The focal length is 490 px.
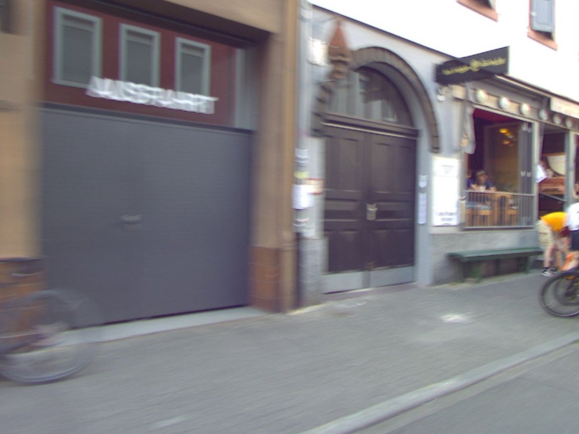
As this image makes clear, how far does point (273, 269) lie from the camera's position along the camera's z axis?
6.18 metres

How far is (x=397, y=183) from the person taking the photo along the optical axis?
26.5 feet

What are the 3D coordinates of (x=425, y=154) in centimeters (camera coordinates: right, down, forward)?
(232, -102, 831)

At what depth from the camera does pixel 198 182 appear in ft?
19.8

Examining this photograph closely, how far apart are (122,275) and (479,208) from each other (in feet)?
21.9

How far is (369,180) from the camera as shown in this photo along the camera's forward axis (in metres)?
7.65

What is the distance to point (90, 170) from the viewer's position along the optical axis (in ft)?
17.4

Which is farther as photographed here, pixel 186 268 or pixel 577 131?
pixel 577 131

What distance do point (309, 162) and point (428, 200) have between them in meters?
2.70

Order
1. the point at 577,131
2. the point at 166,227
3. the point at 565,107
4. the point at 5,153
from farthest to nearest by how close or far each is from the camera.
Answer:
the point at 577,131 > the point at 565,107 > the point at 166,227 > the point at 5,153

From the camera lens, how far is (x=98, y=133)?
5.31m

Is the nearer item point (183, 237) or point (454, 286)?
point (183, 237)

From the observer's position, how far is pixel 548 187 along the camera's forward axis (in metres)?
12.6

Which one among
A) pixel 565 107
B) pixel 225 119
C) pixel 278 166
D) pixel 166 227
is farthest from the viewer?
pixel 565 107

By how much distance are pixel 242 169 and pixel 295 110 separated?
39.5 inches

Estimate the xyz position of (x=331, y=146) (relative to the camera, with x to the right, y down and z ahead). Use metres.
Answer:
(0.63, -0.99, 7.20)

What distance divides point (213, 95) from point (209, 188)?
1.12 m

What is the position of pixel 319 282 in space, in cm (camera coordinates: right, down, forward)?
(41, 84, 660)

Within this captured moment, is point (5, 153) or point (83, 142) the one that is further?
point (83, 142)

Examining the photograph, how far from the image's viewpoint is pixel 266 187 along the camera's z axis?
6.37 metres

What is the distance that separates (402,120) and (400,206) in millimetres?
1741

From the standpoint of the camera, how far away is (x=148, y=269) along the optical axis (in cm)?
567

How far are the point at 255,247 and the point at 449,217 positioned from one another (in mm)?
3808
